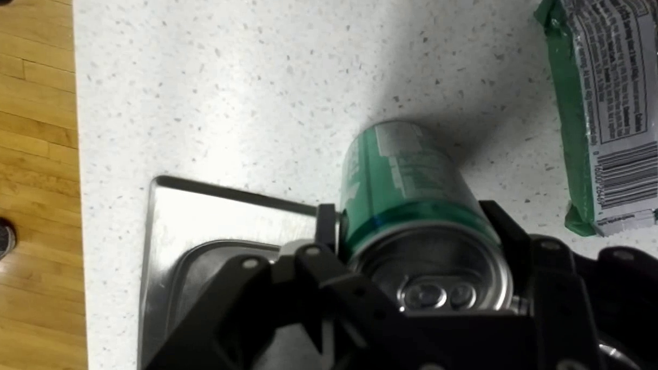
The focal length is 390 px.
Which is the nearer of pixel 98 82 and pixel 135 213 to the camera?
pixel 98 82

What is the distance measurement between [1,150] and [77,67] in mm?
1358

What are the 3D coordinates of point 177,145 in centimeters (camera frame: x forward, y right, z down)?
(22.3, -8.5, -2.2)

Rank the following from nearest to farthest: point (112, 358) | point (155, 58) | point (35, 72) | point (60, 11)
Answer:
1. point (155, 58)
2. point (112, 358)
3. point (60, 11)
4. point (35, 72)

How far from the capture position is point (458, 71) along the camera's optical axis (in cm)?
19.4

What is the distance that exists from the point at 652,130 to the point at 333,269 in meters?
0.163

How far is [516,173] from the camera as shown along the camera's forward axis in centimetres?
21.5

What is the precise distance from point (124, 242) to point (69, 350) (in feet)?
5.786

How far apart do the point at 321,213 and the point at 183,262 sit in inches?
5.73

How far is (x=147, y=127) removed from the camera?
22.0 centimetres

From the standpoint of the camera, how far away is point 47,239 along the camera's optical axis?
1377 millimetres

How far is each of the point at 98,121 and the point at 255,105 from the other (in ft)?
0.295

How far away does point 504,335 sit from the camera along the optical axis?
8.7 centimetres

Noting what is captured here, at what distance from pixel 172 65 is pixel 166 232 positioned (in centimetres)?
10.4

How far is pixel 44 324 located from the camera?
1.565 meters

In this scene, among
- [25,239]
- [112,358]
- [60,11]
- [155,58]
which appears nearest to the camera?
[155,58]

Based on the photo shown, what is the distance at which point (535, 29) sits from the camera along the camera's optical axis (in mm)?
183

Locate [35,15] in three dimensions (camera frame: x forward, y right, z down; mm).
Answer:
(1054, -777, -449)

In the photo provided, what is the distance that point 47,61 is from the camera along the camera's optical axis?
1.107m

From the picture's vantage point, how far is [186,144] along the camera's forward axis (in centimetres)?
22.3

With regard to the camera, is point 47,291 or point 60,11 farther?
point 47,291

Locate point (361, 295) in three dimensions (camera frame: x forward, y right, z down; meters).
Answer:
(0.094, 0.008, 0.026)

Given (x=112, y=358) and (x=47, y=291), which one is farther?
(x=47, y=291)
